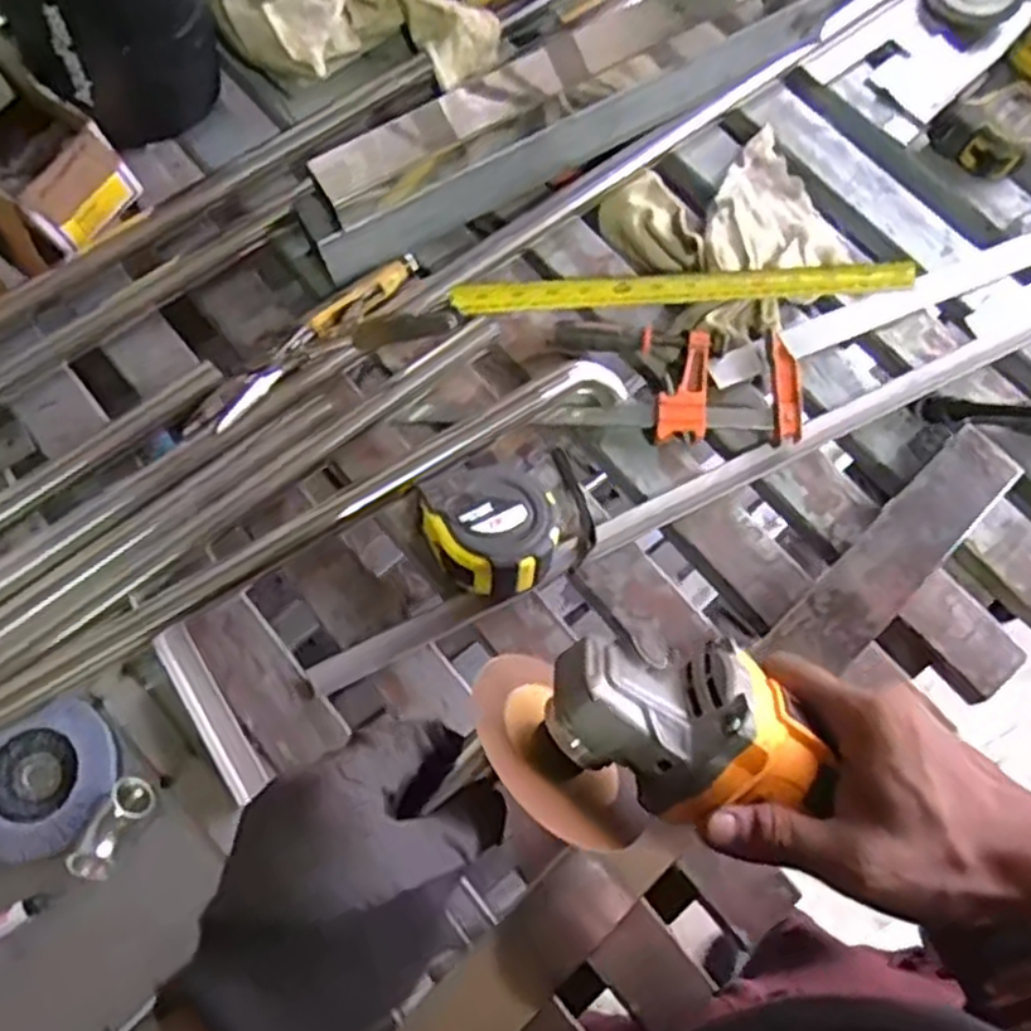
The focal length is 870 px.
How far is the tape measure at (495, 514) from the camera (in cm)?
59.0
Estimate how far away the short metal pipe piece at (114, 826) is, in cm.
52.2
